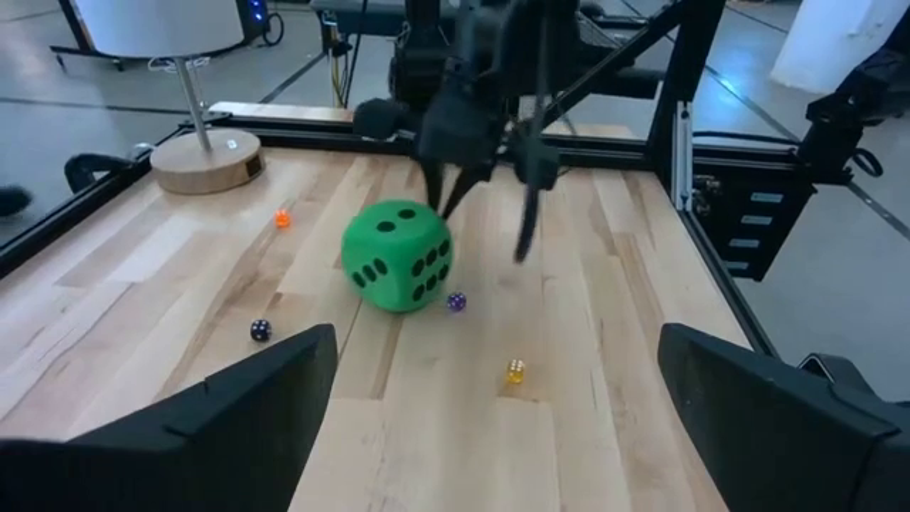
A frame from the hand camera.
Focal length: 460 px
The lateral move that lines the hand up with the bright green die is 63 mm left.
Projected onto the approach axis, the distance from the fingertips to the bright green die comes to 265 mm.
